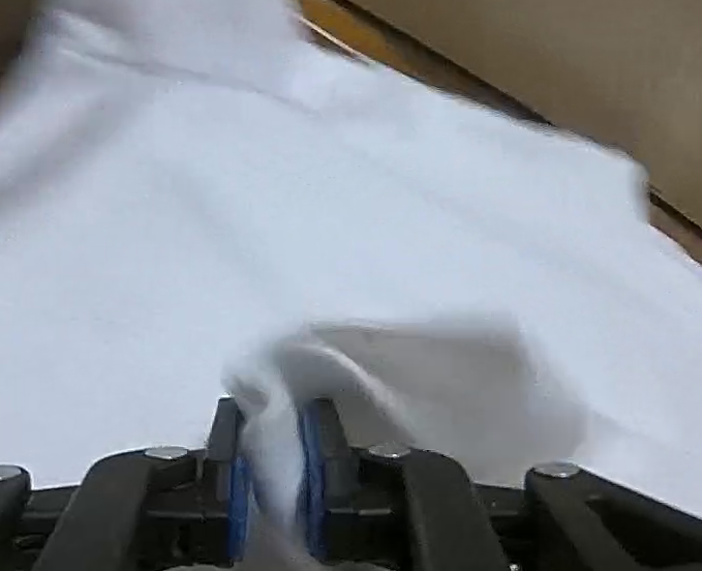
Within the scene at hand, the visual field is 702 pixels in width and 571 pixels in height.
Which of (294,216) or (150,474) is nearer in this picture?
(150,474)

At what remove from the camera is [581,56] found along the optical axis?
0.445 metres

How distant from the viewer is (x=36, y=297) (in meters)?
0.221

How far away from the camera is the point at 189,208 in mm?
265

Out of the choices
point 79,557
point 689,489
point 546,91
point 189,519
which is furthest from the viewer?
point 546,91

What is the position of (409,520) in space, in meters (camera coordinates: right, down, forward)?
(0.008, 0.029, 0.091)

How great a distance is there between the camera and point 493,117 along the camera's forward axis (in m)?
0.419

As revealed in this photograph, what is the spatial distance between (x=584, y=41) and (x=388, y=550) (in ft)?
1.340

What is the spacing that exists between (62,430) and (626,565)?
155 mm

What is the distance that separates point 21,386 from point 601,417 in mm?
190

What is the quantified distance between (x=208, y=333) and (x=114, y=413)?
0.042m

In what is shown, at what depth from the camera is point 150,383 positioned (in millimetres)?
213

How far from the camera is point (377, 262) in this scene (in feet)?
0.901

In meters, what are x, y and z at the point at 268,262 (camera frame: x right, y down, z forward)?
(-0.027, -0.008, 0.256)

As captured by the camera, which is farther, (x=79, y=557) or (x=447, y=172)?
(x=447, y=172)

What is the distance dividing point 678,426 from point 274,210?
17.4 centimetres

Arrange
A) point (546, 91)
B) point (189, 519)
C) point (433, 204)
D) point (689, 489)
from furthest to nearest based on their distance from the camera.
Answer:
point (546, 91) → point (433, 204) → point (689, 489) → point (189, 519)

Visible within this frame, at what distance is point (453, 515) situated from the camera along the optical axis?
9.1cm

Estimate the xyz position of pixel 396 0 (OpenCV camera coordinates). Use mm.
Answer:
(33, -185, 483)

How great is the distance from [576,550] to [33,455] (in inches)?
5.76

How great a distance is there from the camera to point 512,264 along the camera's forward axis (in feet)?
1.015

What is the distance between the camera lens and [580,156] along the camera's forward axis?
1.376 feet

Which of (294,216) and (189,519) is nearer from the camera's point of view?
(189,519)
